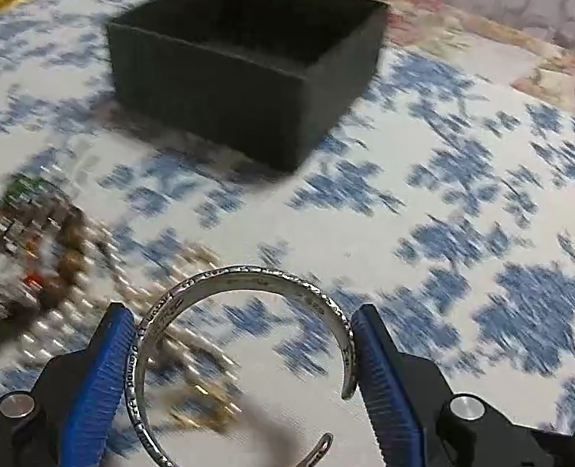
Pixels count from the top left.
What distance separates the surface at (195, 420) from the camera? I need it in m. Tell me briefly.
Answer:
The estimated depth of the surface at (195, 420) from the camera is 0.149 meters.
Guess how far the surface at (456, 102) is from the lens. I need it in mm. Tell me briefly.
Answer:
The distance between the lens and the surface at (456, 102) is 302 millimeters.
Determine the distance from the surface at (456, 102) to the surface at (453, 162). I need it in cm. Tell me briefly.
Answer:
As the crow flies, the surface at (456, 102) to the surface at (453, 162) is 7.1 centimeters.
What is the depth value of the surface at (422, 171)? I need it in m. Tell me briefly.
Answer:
Looking through the camera, the surface at (422, 171) is about 0.249 meters away.
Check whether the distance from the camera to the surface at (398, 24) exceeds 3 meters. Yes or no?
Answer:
no
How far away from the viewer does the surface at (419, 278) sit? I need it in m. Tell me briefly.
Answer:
The estimated depth of the surface at (419, 278) from the camera is 0.199 meters.
